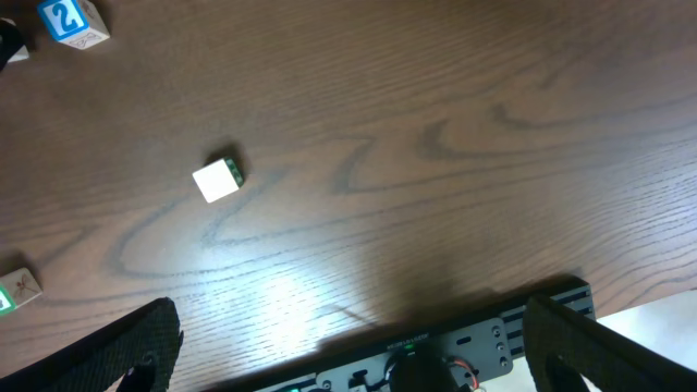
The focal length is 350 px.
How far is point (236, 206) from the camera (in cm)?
34.3
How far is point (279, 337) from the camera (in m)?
0.372
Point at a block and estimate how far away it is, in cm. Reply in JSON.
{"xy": [219, 180], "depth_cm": 30.7}
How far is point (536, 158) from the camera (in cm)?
35.8
